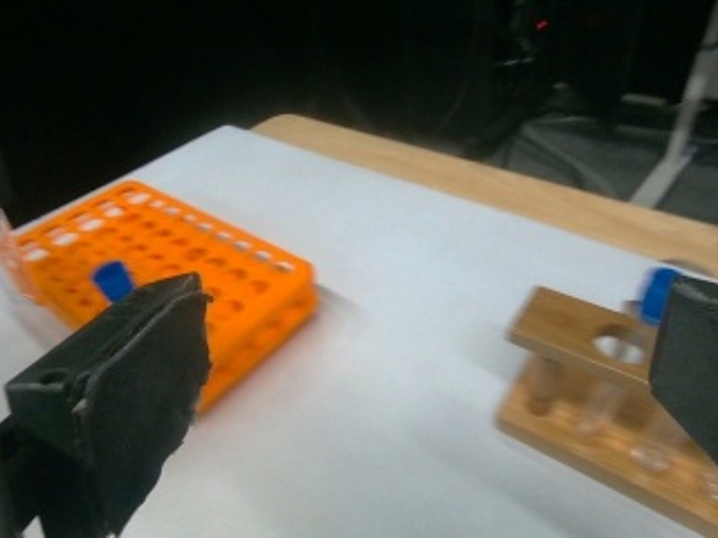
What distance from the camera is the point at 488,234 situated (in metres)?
0.409

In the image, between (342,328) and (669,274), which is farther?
(342,328)

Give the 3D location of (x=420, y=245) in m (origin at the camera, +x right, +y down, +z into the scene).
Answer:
(0.052, -0.020, 0.410)

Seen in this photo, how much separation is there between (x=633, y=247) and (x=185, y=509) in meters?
0.386

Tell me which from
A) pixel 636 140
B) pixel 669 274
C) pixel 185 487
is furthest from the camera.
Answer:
pixel 636 140

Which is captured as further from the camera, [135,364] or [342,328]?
[342,328]

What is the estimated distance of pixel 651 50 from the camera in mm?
1784

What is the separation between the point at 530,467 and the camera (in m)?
0.254

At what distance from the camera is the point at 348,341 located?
338mm

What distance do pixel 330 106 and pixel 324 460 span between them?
152.2 cm

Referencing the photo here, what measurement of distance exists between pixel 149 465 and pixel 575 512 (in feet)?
0.762

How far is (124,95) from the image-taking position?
3.671 feet

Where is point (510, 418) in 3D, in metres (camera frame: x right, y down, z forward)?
(0.083, 0.081, 0.262)

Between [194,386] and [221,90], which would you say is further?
[221,90]

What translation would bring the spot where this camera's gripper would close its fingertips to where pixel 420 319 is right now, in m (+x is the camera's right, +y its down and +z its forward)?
(0.031, 0.030, 0.235)

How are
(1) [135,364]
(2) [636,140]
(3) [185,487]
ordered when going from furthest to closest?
1. (2) [636,140]
2. (3) [185,487]
3. (1) [135,364]

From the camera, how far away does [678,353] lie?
0.079m

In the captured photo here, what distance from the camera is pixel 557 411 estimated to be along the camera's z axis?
0.260 m

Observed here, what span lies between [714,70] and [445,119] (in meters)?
0.774

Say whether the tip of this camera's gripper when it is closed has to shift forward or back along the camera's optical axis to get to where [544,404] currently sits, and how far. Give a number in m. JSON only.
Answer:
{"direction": "forward", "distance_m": 0.142}

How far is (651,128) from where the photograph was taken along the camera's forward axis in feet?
5.793

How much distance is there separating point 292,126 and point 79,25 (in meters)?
0.632

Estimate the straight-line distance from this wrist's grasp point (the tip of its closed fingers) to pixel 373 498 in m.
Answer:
0.182

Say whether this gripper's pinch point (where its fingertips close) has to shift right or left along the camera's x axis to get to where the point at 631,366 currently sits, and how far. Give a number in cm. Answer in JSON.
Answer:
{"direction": "right", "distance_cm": 9.9}

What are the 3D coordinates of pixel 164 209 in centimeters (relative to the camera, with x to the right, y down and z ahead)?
(-16.6, -5.1, 42.5)

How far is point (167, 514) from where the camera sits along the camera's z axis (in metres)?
0.263

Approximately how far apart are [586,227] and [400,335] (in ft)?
0.713
